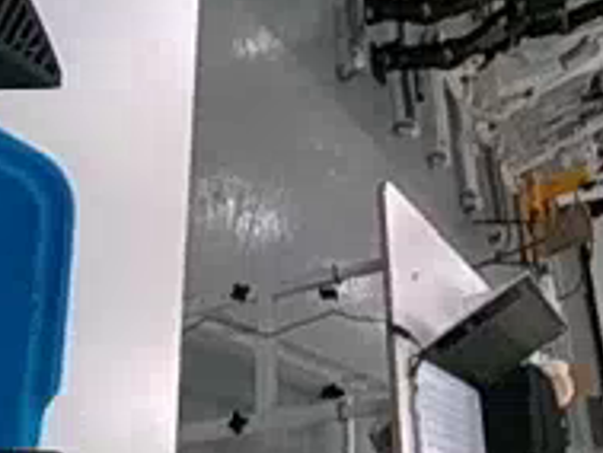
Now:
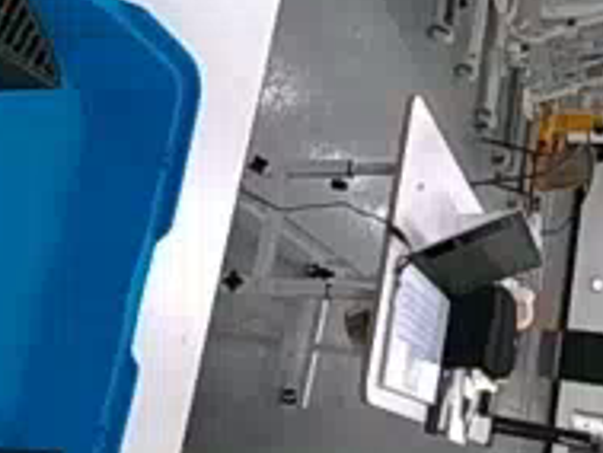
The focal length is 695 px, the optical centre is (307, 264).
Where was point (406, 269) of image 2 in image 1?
[421, 369]
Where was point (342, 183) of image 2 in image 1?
[331, 291]
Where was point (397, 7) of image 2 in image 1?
[357, 114]
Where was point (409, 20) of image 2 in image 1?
[373, 123]
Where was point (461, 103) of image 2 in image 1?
[443, 191]
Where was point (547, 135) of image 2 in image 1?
[536, 204]
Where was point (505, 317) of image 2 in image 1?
[543, 397]
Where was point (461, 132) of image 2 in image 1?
[449, 219]
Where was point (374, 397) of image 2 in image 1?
out of view
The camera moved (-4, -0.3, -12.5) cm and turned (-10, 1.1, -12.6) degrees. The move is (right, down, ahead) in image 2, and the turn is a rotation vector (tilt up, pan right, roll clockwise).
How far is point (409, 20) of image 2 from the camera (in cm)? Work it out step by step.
Match in image 1: (373, 123)
Lens distortion: small
With the camera's turn undone = (373, 123) rotated by (10, -1.1, 12.6) degrees = (407, 10)
Parallax in y = 10 - 20 = -10 px
Pixels from centre = 10 - 264 = -254 px
Depth = (focal length * move down - pixels from centre * move ahead) / parallax = (695 * (-0.3) - (-254) * (-12.5)) / (-10) = (-208.5 - 3175) / (-10) = -3383.5 / (-10) = 338.4 cm
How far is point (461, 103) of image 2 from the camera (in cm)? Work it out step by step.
Match in image 1: (443, 191)
Lens distortion: small
With the camera's turn undone = (443, 191) rotated by (10, -1.1, 12.6) degrees = (460, 98)
Parallax in y = 98 - 103 = -5 px, too small to triangulate
Estimated depth ≈ 426.6 cm
